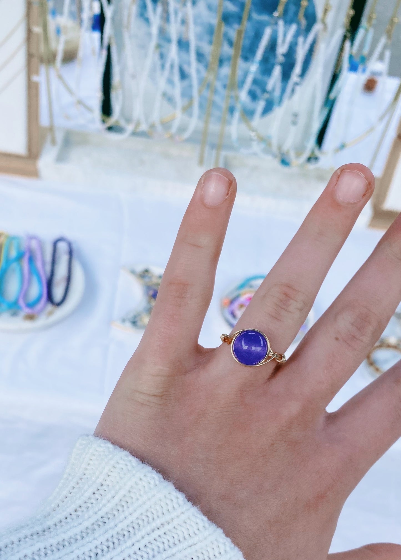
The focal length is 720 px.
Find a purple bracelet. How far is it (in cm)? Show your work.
Location: (27, 276)
Endpoints: (33, 235), (34, 314)
Span in the image = sqrt((34 - 33)**2 + (314 - 235)**2) = 79 px
Actual span ~ 8.1 cm
Distance from the camera = focal length * actual span / span in the image = 720 * 8.1 / 79 = 73.8 cm
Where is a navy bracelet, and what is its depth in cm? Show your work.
Location: (53, 271)
Endpoints: (56, 306), (63, 237)
Span in the image = sqrt((63 - 56)**2 + (306 - 237)**2) = 69 px
Actual span ~ 7.1 cm
Distance from the camera = focal length * actual span / span in the image = 720 * 7.1 / 69 = 74.1 cm
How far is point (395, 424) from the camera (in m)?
0.562
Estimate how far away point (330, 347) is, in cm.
56.2
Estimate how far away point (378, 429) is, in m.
0.556
